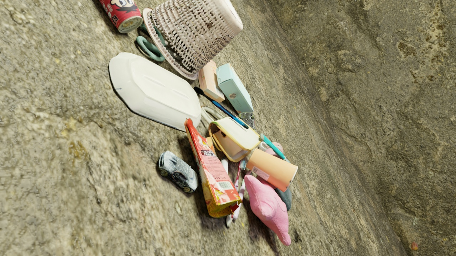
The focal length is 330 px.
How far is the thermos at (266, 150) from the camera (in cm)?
100.7
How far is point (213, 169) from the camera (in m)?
0.68
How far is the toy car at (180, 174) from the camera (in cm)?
64.3
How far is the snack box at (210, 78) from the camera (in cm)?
99.3
